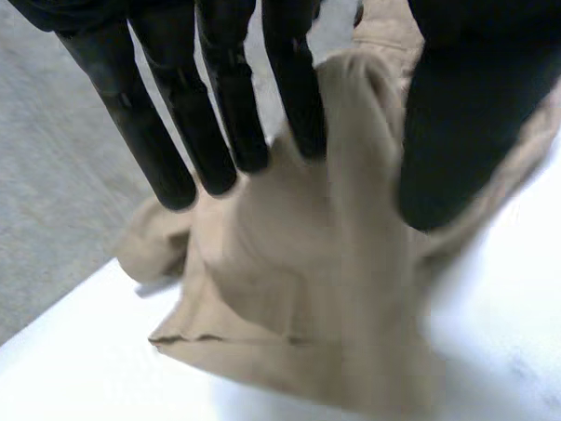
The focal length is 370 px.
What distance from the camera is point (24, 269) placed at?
0.59 meters

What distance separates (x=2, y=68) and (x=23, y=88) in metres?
0.04

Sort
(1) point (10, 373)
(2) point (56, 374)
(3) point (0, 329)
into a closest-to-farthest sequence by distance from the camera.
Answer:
(2) point (56, 374), (1) point (10, 373), (3) point (0, 329)

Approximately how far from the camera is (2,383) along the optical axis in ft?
1.38

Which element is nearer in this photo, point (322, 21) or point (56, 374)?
point (56, 374)

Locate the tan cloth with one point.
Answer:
(300, 296)

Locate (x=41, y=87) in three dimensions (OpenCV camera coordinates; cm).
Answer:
(-40.0, -20.5, 61.0)

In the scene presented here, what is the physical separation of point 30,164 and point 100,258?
195mm

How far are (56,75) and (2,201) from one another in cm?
22.8

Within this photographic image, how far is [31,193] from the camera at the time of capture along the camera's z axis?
60.1 centimetres

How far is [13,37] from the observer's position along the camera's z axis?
0.59 meters

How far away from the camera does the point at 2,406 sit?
1.183ft

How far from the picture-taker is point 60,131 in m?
0.62

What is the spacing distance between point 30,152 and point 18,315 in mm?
267

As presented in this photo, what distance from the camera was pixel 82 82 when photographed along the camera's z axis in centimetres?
64.4

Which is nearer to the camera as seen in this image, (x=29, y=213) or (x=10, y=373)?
(x=10, y=373)

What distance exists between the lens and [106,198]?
2.186ft

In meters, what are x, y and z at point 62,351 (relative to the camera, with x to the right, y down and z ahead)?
(-0.241, 0.156, 0.400)
